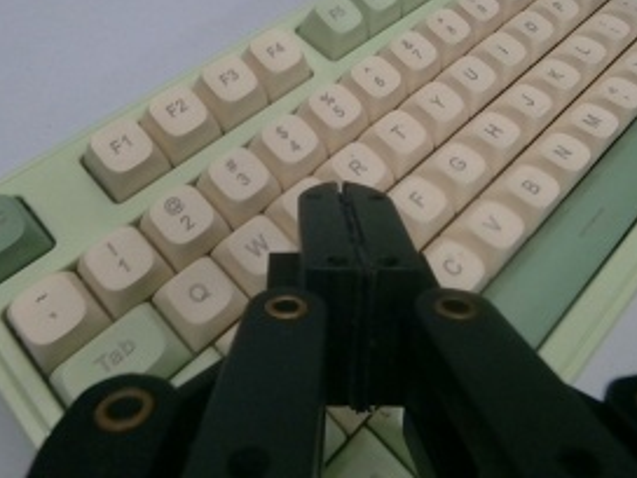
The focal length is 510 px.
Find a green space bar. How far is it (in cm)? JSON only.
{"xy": [535, 287], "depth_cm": 13.1}
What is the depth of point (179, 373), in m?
0.118
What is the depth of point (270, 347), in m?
0.061
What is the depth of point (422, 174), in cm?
14.9
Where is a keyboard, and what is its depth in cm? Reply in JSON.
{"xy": [525, 80], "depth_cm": 17.3}
